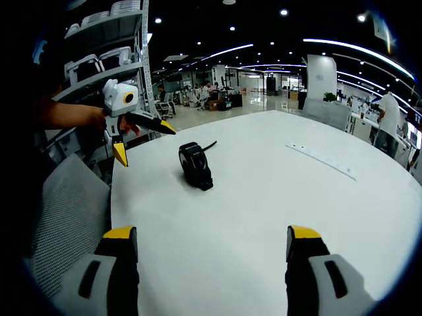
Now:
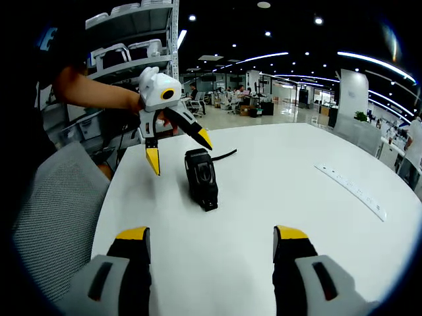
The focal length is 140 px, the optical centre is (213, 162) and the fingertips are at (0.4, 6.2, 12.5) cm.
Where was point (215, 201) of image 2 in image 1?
[211, 181]
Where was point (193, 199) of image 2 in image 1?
[191, 184]
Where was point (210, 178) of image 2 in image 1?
[203, 164]
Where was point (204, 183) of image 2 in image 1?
[200, 168]
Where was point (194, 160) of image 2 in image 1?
[189, 151]
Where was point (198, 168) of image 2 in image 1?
[194, 157]
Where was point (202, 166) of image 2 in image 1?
[196, 154]
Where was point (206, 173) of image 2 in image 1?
[201, 159]
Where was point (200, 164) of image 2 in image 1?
[195, 153]
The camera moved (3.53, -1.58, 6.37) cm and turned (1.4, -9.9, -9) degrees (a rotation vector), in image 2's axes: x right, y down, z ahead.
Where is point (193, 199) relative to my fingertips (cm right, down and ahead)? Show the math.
Match in image 1: (191, 184)
Lens distortion: small
Corrected for the turn = (191, 184) rotated by (-1.4, 9.9, 9) degrees = (212, 185)
Shift in x = 212 - 193 = 19 px
Pixels from centre = 212 - 213 = -1 px
Depth = (focal length * move right - pixels from centre * move ahead) / shift = (140 * 3.53 - (-1) * 6.37) / 19 = (494.2 - (-6.37)) / 19 = 500.57 / 19 = 26.3 cm
Right of the camera: about -3.9 cm
Down from the camera: about 7.3 cm
Offset = (right, down, depth) - fingertips = (-3.9, 7.3, 26.3) - (0.4, 6.2, 12.5) = (-4.3, 1.1, 13.8) cm
Between the fingers? no
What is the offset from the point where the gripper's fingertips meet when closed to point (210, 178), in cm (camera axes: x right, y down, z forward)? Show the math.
Match in image 1: (203, 164)
Lens distortion: small
Corrected for the turn = (203, 164) rotated by (-1.4, 9.9, 9) degrees = (227, 168)
Shift in x = 227 - 210 = 17 px
Pixels from centre = 227 - 213 = 14 px
Depth = (focal length * move right - pixels from centre * move ahead) / shift = (140 * 3.53 - 14 * 6.37) / 17 = (494.2 - 89.18) / 17 = 405.02 / 17 = 23.8 cm
Right of the camera = (x - centre x) * depth / focal length = (210 - 213) * 23.8 / 140 = -0.5 cm
Down from the camera = (y - centre y) * depth / focal length = (178 - 162) * 23.8 / 140 = 2.7 cm
Offset = (right, down, depth) - fingertips = (-0.5, 2.7, 23.8) - (0.4, 6.2, 12.5) = (-0.9, -3.5, 11.3) cm
Between the fingers? no
